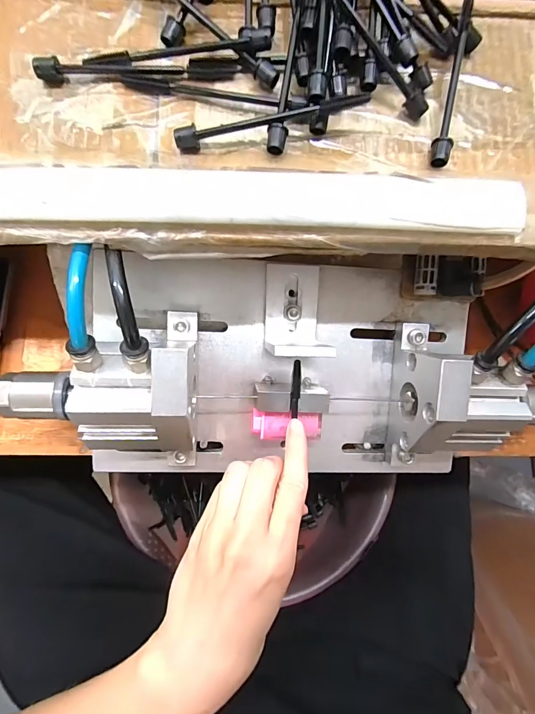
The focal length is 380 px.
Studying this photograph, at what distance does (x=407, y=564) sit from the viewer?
1.463 ft

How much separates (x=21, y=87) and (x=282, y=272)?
0.575 ft

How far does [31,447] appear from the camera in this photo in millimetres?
296

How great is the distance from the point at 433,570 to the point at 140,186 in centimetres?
50.0

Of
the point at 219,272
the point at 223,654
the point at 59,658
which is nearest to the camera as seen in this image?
the point at 223,654

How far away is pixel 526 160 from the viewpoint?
20.9cm

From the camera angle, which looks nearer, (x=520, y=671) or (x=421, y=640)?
(x=421, y=640)

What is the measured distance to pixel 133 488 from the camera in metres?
0.470

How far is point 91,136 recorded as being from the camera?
0.656 feet

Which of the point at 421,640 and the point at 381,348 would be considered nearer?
the point at 381,348

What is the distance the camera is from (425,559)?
1.486 ft

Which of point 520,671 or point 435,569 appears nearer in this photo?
point 435,569

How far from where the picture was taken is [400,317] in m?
0.285

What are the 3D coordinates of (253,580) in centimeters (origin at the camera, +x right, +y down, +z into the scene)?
(-0.7, 11.5, 19.6)

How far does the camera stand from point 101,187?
7.25 inches

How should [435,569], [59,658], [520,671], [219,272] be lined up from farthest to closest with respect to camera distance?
[520,671] > [435,569] > [59,658] > [219,272]

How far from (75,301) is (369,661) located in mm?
426

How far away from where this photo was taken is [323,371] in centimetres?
28.5

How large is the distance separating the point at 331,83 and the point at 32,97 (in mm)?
159

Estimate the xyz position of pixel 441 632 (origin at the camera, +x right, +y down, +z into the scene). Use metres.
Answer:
(0.194, 0.306, 0.419)

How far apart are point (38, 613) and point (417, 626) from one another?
40.1 cm

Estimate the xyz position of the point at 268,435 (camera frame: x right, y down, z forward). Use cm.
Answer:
(0.1, 5.4, 26.5)

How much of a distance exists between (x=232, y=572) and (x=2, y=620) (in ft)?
1.099
